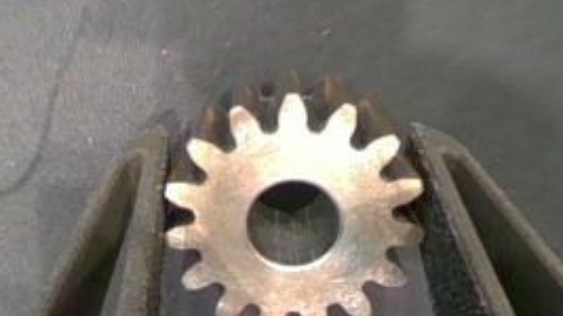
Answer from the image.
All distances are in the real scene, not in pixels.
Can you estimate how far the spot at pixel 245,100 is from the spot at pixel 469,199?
~3.8 cm.
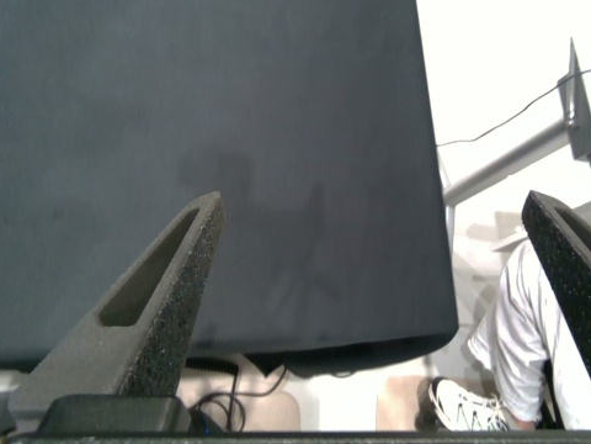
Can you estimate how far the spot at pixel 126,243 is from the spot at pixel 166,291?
~27.7 cm.
